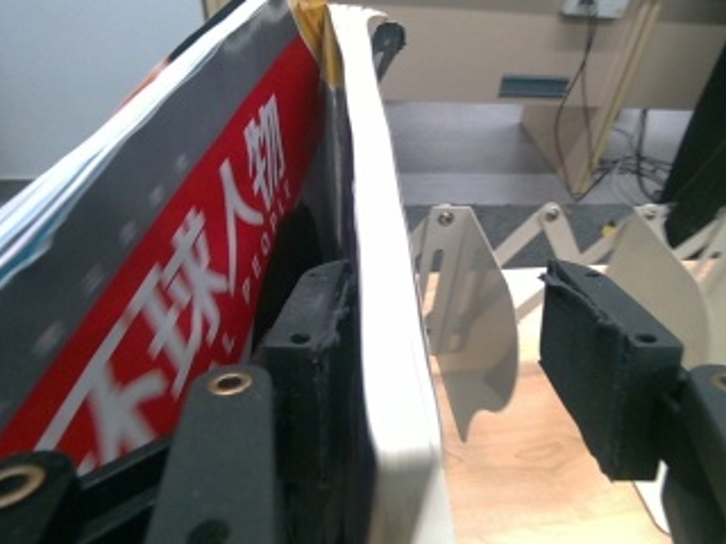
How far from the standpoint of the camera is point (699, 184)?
4.598 ft

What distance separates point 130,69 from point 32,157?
42.9 centimetres

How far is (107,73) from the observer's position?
132.6 centimetres

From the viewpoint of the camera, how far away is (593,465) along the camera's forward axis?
12.89 inches

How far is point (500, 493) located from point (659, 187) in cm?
187.3

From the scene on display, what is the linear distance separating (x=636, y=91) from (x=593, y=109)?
13.7 centimetres

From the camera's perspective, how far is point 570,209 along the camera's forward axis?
1.692m

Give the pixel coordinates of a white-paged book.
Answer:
(389, 282)

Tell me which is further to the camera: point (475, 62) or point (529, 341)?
point (475, 62)

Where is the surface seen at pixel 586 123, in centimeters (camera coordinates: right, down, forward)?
(75.9, -50.5, 161.7)

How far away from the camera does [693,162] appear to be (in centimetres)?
146.0

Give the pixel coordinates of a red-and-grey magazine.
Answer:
[178, 307]

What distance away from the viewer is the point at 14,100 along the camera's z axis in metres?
1.363

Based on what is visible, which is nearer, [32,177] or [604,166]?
[32,177]

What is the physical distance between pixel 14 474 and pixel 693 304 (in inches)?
11.41

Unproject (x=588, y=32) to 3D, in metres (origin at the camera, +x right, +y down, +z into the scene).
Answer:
(0.649, -0.689, 1.365)

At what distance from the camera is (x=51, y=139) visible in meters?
1.448

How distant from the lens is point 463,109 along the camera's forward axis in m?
2.153

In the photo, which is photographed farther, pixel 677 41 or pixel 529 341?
pixel 677 41
